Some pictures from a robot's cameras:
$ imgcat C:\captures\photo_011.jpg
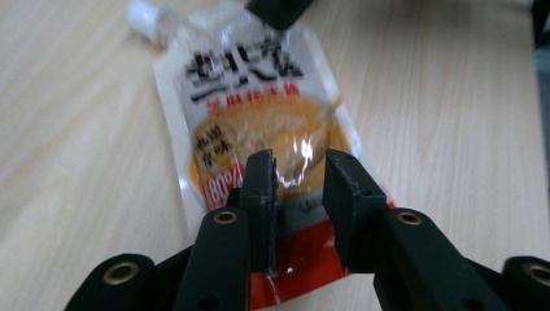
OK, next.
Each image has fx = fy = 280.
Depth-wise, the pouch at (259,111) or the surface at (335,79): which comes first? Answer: Should be the pouch at (259,111).
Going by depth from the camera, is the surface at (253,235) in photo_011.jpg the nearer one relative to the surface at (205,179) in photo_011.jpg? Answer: Yes.
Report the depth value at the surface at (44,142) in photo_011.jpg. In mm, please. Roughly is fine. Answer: Depth: 140 millimeters.
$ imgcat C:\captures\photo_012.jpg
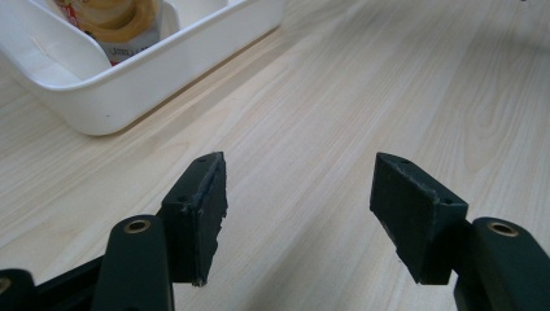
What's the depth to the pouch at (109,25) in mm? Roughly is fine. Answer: Roughly 184 millimeters from the viewpoint.
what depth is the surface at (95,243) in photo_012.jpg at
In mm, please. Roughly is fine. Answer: The surface at (95,243) in photo_012.jpg sits about 151 millimeters away.
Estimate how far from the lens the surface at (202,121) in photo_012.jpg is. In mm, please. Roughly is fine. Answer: The surface at (202,121) in photo_012.jpg sits about 207 millimeters away.
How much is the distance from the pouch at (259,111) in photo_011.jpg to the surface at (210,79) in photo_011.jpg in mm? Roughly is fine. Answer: 34 millimeters
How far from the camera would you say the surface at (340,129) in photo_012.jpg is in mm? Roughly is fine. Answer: It's 208 millimeters away.
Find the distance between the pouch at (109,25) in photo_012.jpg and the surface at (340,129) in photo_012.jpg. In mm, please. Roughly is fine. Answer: It comes to 172 millimeters.
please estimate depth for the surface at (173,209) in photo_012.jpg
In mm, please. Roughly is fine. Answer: About 68 millimeters.
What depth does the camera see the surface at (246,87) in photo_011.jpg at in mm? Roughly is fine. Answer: Roughly 141 millimeters.
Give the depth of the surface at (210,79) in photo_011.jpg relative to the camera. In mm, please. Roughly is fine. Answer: Estimated at 145 millimeters.
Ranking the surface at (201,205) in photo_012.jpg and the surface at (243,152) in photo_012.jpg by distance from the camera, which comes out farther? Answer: The surface at (243,152) in photo_012.jpg, by depth.
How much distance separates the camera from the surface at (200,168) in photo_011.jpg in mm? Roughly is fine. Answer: Close to 127 millimeters.
